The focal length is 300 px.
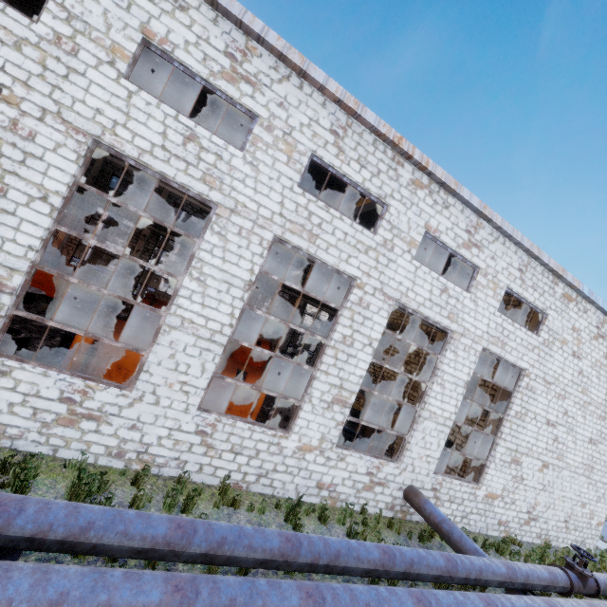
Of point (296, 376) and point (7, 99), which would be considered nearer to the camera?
point (7, 99)

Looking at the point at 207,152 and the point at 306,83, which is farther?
the point at 306,83

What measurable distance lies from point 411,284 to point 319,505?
24.6 feet

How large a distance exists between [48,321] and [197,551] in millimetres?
5684

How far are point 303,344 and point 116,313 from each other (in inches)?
1320

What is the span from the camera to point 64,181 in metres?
6.50

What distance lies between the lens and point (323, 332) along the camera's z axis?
29500mm

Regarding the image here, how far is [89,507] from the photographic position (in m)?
4.50

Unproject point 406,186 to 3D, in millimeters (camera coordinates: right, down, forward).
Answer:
(3256, -3706, 9602)

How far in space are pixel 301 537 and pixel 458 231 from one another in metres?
10.0

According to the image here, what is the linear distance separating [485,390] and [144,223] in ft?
78.7

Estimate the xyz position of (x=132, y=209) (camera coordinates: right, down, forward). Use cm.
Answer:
(-402, -222, 712)

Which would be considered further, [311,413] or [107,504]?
[311,413]

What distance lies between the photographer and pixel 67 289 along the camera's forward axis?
61.9 feet

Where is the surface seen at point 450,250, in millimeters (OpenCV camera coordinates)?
(5171, -1845, 10641)

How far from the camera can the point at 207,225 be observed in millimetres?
7746

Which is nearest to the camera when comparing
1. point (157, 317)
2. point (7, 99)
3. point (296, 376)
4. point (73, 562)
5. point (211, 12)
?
point (73, 562)

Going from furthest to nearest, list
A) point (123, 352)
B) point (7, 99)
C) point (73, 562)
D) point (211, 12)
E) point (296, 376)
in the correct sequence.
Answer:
point (296, 376), point (123, 352), point (211, 12), point (7, 99), point (73, 562)

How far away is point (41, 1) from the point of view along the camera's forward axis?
960 cm

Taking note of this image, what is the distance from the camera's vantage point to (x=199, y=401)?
797 cm

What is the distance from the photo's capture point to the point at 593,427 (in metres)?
14.8

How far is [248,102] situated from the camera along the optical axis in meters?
7.67

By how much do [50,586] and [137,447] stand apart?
173 inches
